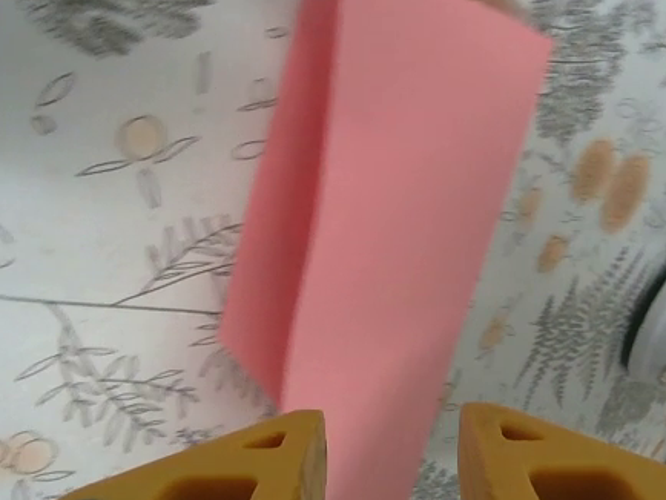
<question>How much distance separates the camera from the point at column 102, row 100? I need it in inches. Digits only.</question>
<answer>4.7</answer>
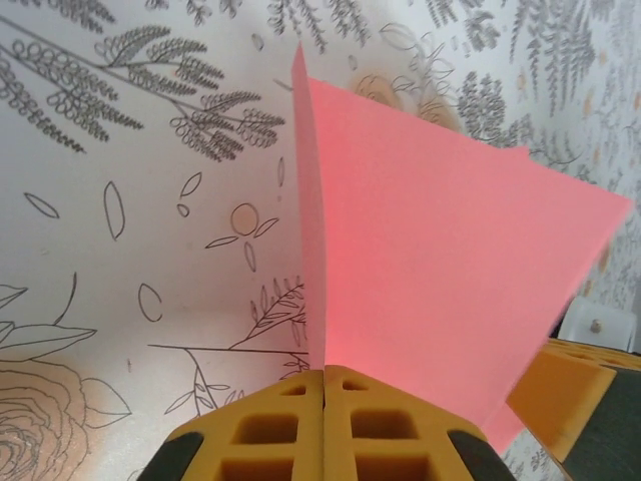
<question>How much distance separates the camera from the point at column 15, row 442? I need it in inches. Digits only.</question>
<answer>3.3</answer>
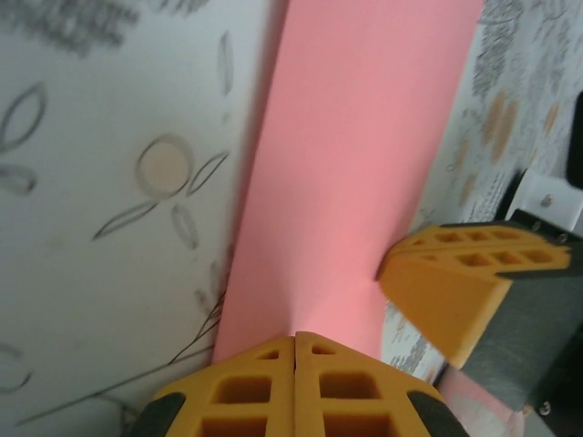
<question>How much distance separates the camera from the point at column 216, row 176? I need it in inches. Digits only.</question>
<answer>2.5</answer>
